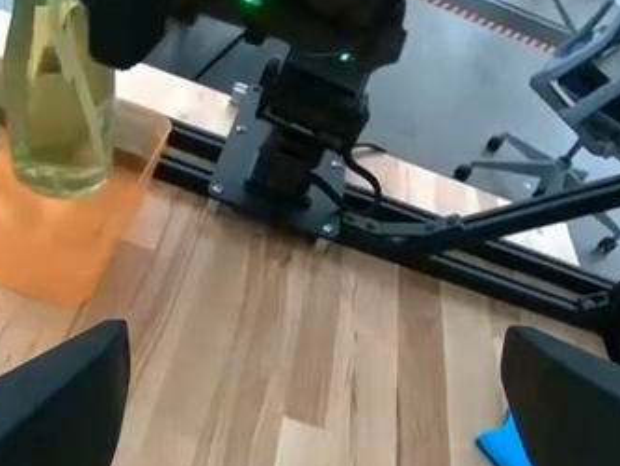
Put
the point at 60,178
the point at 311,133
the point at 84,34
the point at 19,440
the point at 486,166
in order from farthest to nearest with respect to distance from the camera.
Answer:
1. the point at 486,166
2. the point at 311,133
3. the point at 60,178
4. the point at 84,34
5. the point at 19,440

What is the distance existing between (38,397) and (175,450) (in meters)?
0.335

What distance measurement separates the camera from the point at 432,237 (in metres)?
0.579

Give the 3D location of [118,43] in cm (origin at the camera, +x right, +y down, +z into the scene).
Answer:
(-9.3, -9.1, 28.8)

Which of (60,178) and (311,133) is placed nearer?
(60,178)

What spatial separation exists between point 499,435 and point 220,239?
0.280 meters

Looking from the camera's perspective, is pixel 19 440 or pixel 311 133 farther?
pixel 311 133

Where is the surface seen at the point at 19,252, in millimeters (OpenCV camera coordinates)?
(-197, 13, 396)

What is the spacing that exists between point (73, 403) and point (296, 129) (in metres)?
0.451

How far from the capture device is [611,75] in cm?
207.6

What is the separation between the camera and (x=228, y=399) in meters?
0.420

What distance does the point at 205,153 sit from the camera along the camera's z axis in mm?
596

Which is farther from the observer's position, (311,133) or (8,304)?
(311,133)

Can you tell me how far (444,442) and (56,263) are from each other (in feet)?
1.029

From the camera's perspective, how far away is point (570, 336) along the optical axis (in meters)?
0.608

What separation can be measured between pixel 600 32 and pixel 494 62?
1293mm

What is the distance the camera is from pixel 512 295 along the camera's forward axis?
0.608m

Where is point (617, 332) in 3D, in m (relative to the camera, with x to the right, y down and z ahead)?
(0.307, 0.100, 0.618)

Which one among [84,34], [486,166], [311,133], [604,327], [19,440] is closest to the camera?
[19,440]

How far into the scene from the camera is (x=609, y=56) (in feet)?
6.950

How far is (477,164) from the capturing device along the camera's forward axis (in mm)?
2424

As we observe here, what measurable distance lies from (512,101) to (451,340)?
110.51 inches

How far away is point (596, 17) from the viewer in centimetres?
225.8
